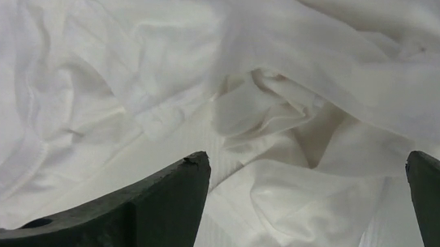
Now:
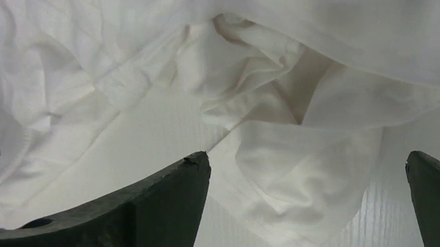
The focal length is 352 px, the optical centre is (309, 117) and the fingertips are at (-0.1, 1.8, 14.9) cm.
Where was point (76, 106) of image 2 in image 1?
[98, 127]
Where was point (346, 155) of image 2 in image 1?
[350, 199]
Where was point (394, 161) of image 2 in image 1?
[394, 206]
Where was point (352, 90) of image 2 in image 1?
[363, 142]
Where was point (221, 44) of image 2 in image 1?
[254, 92]
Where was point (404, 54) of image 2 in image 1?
[411, 115]
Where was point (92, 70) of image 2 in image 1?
[124, 97]
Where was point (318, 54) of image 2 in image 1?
[338, 109]
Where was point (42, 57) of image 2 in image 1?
[73, 78]
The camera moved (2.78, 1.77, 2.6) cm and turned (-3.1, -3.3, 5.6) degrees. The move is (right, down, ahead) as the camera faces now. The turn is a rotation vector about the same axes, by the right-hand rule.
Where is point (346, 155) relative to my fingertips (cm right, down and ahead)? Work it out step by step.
Match in image 1: (350, 199)
Lens distortion: small
Without the rotation = (350, 199) rotated by (3.1, 3.3, -5.6) degrees = (377, 174)
Shift in x = 377 − 346 = 31 px
Pixels from centre = 377 − 309 = 68 px
Depth = (focal length × move right − pixels from centre × move ahead) ÷ shift = (352 × 2.78 − 68 × 2.6) ÷ 31 = (978.56 − 176.8) ÷ 31 = 801.76 ÷ 31 = 25.9 cm
Right of the camera = (x − centre x) × depth ÷ focal length = (346 − 309) × 25.9 ÷ 352 = 2.7 cm
Down from the camera = (y − centre y) × depth ÷ focal length = (155 − 117) × 25.9 ÷ 352 = 2.8 cm
Offset = (right, down, depth) − fingertips = (2.7, 2.8, 25.9) − (-0.1, 1.8, 14.9) = (2.8, 1.0, 11.0) cm
Between the fingers? no
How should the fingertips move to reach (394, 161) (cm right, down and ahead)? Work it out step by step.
Match in image 1: (394, 206)
Lens distortion: small
Without the rotation = (394, 206) rotated by (3.1, 3.3, -5.6) degrees = (422, 178)
Shift in x = 422 − 394 = 28 px
Pixels from centre = 422 − 309 = 113 px
Depth = (focal length × move right − pixels from centre × move ahead) ÷ shift = (352 × 2.78 − 113 × 2.6) ÷ 28 = (978.56 − 293.8) ÷ 28 = 684.76 ÷ 28 = 24.5 cm
Right of the camera = (x − centre x) × depth ÷ focal length = (394 − 309) × 24.5 ÷ 352 = 5.9 cm
Down from the camera = (y − centre y) × depth ÷ focal length = (161 − 117) × 24.5 ÷ 352 = 3.1 cm
Offset = (right, down, depth) − fingertips = (5.9, 3.1, 24.5) − (-0.1, 1.8, 14.9) = (6.0, 1.3, 9.6) cm
Between the fingers? no
